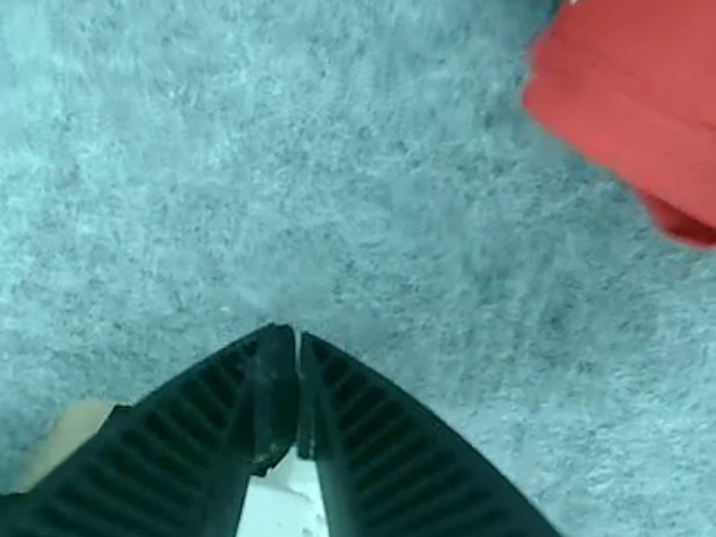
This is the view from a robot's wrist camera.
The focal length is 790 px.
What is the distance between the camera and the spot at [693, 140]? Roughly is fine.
about 15 cm
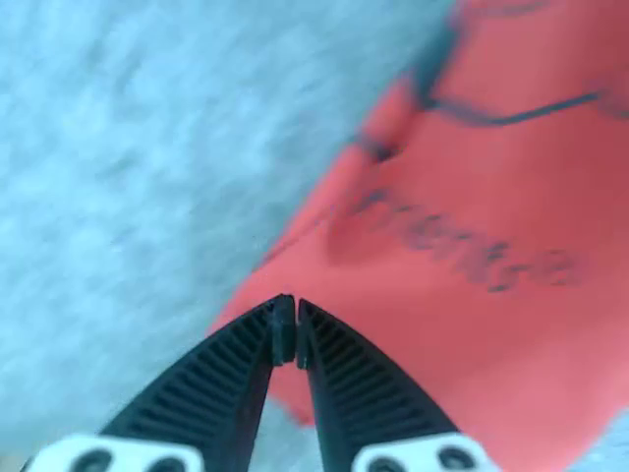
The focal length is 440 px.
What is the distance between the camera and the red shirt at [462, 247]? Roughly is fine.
about 16 cm
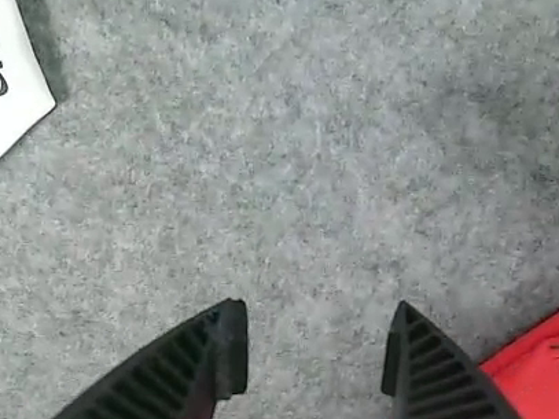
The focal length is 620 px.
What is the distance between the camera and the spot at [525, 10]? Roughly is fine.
about 22 cm
